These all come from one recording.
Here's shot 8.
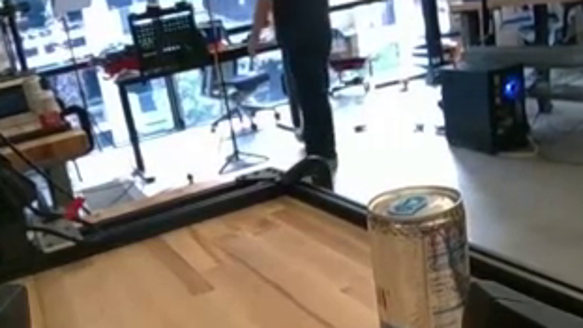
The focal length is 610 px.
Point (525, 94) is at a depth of 355.8 centimetres.
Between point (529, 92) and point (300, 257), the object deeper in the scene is point (529, 92).
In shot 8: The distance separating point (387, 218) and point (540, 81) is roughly 395.3 centimetres.
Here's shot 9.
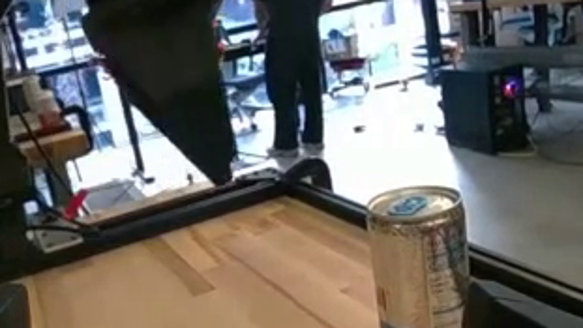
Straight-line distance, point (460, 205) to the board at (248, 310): 25.2 centimetres.
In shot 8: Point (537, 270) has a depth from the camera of 50.9 centimetres.
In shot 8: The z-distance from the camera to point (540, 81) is 398.7 centimetres.
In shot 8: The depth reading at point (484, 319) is 10.2 centimetres.
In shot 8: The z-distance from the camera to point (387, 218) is 33.9 centimetres.
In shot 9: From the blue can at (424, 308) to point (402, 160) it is 346.3 centimetres.
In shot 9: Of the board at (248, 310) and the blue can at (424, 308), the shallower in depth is the blue can.
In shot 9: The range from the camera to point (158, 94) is 24.3 centimetres.
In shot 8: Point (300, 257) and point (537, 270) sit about 22.4 centimetres from each other.
